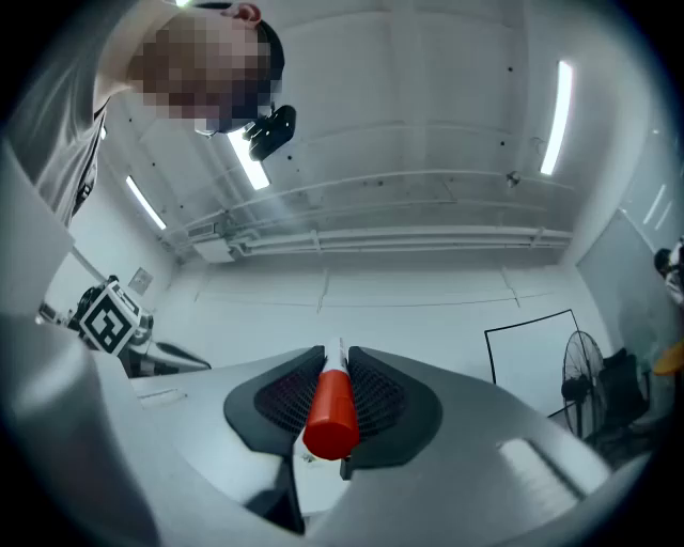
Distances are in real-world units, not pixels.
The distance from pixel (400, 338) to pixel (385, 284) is 0.66 meters.
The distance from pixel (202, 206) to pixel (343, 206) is 2.55 meters.
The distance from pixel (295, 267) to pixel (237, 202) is 1.40 meters.
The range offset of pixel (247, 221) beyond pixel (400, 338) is 0.91 meters.
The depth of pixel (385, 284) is 1.90 meters.
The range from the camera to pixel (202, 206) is 2.26 meters.
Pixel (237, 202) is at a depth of 2.17 meters.
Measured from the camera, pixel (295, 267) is 2.39 meters away.
